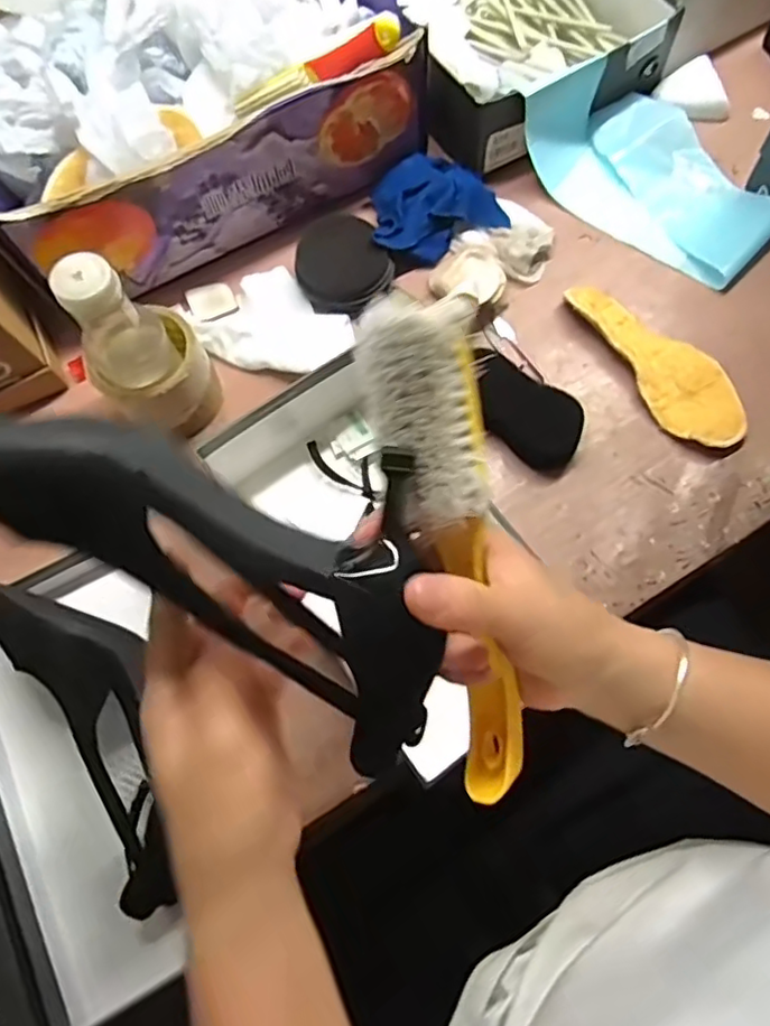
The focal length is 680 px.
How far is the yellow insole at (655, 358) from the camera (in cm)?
63.8
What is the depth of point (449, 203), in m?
0.663
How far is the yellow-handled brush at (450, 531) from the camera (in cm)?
31.3
